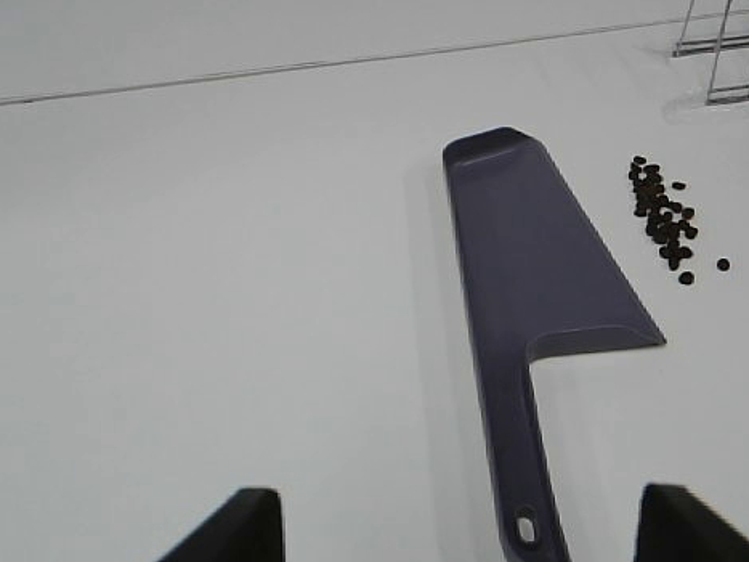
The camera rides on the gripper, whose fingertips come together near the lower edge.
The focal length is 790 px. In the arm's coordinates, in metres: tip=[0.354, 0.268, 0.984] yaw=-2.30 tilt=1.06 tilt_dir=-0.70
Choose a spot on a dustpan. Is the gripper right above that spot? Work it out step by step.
Dustpan: pixel (533, 288)
Going straight down, the gripper lands: below the image
Error right in the image ≈ 0.042 m
Error up in the image ≈ 0.286 m
Image right, in the arm's axes = (cos(yaw), sin(yaw)) = (cos(-2.30), sin(-2.30)) = (-0.666, -0.746)
Image up, in the arm's axes = (-sin(yaw), cos(yaw)) = (0.746, -0.666)
Move = error right · image right + error up · image up = 0.042 · (-0.666, -0.746) + 0.286 · (0.746, -0.666) = (0.185, -0.222) m
Goal = tip + move = (0.354, 0.268) + (0.185, -0.222) = (0.539, 0.046) m
Length of the move = √(0.185² + (-0.222)²) = 0.289 m
Lined up (within 0.02 m)? 0.289 ≥ 0.02, so no
